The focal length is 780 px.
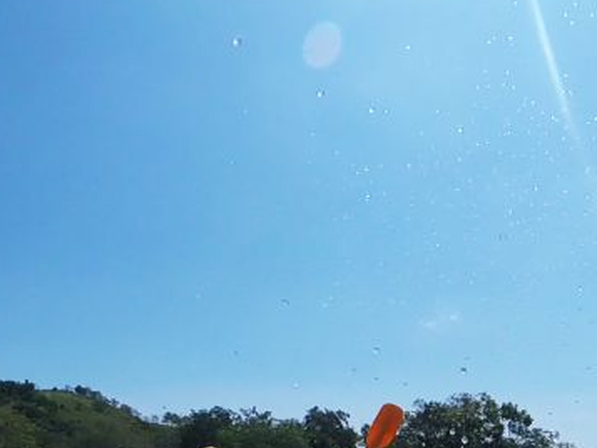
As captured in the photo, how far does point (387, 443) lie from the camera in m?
13.1

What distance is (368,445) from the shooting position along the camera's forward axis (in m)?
12.9

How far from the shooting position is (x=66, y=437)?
53.8 metres

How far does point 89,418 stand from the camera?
165 ft

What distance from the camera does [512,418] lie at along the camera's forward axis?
1800 inches
